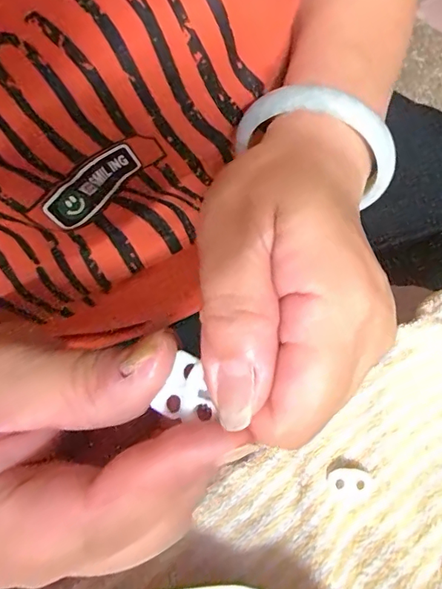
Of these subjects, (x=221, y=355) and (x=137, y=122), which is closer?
(x=221, y=355)

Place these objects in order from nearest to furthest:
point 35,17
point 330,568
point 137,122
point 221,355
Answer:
point 221,355 → point 35,17 → point 137,122 → point 330,568

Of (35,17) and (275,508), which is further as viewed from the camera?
(275,508)

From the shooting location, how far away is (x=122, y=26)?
7.01 inches

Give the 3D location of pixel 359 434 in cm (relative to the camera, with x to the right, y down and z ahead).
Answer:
(7.4, 7.3, 24.3)

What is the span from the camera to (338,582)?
0.220m

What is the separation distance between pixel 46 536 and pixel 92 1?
6.91 inches

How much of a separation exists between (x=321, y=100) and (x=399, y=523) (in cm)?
20.1

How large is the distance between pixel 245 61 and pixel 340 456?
0.200 m

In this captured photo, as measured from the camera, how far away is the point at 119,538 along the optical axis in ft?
0.400

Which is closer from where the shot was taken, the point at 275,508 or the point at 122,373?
the point at 122,373

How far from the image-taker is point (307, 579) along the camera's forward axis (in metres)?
0.221

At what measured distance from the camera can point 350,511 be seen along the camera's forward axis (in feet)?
0.753

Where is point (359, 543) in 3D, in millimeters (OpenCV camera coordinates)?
(67, 120, 227)

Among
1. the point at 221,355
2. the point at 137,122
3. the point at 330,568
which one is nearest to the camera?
the point at 221,355

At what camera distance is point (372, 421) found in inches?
9.62

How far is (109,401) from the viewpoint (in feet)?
0.445

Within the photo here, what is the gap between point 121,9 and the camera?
17.5 centimetres

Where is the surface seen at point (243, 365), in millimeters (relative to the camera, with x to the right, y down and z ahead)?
(6, 19, 124)

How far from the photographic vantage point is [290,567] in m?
0.225

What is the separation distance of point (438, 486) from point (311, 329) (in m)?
0.161

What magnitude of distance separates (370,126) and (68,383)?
5.57 inches

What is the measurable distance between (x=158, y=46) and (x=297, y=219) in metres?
0.105
